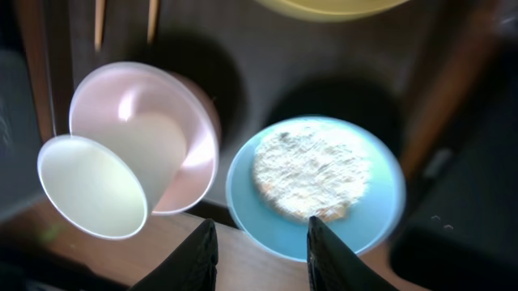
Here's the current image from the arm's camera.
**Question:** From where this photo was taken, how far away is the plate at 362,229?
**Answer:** 19.6 cm.

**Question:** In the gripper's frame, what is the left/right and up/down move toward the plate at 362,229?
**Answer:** Shift 7.9 cm right and 6.9 cm down.

